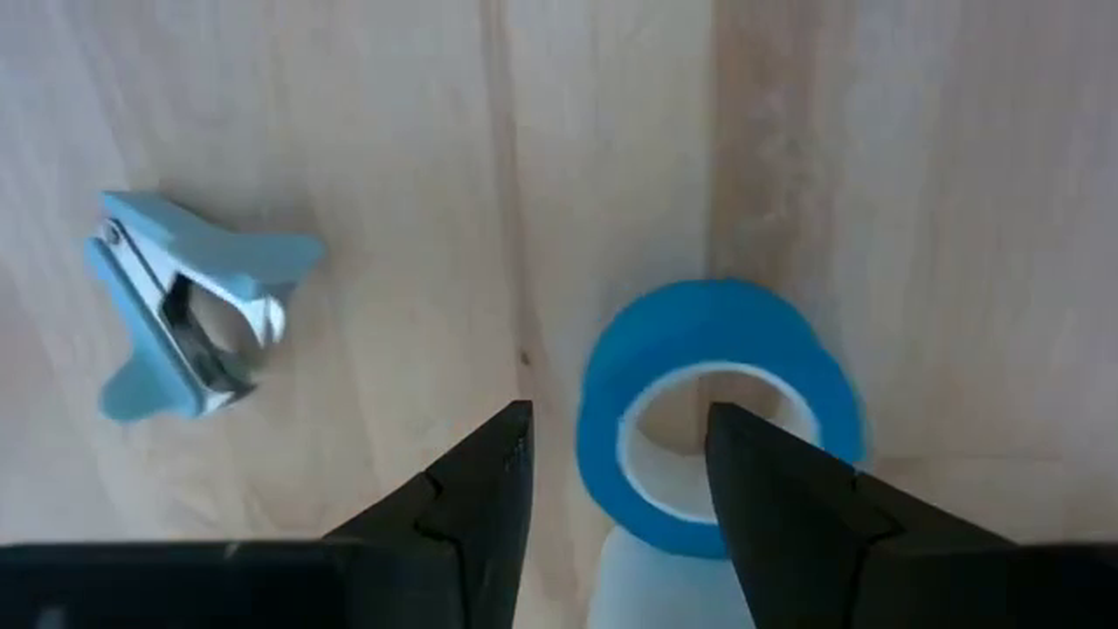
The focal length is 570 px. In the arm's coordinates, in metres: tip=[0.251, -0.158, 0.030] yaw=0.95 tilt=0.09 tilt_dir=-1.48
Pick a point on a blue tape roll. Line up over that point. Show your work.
Blue tape roll: pixel (706, 318)
Spot straight below the gripper: (615, 379)
Gap right in the image: about 0.020 m
Gap up in the image: about 0.013 m
Image right, in the arm's axes = (cos(yaw), sin(yaw)) = (cos(0.95), sin(0.95)) = (0.582, 0.813)
Image up, in the arm's axes = (-sin(yaw), cos(yaw)) = (-0.813, 0.582)
Move = gap right * image right + gap up * image up = 0.020 * (0.582, 0.813) + 0.013 * (-0.813, 0.582) = (0.001, 0.024) m
New position = tip + move = (0.251, -0.158) + (0.001, 0.024) = (0.252, -0.134) m
Length of the move = sqrt(0.001^2 + 0.024^2) = 0.024 m
Lined up already (within 0.02 m)? 0.024 >= 0.02, so no
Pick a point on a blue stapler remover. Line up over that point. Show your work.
Blue stapler remover: pixel (184, 308)
Spot straight below the gripper: (615, 379)
Gap right in the image: about -0.104 m
Gap up in the image: about 0.010 m
Image right, in the arm's axes = (cos(yaw), sin(yaw)) = (cos(0.95), sin(0.95)) = (0.582, 0.813)
Image up, in the arm's axes = (-sin(yaw), cos(yaw)) = (-0.813, 0.582)
Move = gap right * image right + gap up * image up = -0.104 * (0.582, 0.813) + 0.010 * (-0.813, 0.582) = (-0.069, -0.079) m
New position = tip + move = (0.251, -0.158) + (-0.069, -0.079) = (0.182, -0.237) m
Length of the move = sqrt((-0.069)^2 + (-0.079)^2) = 0.105 m
Lined up already (within 0.02 m)? 0.105 >= 0.02, so no
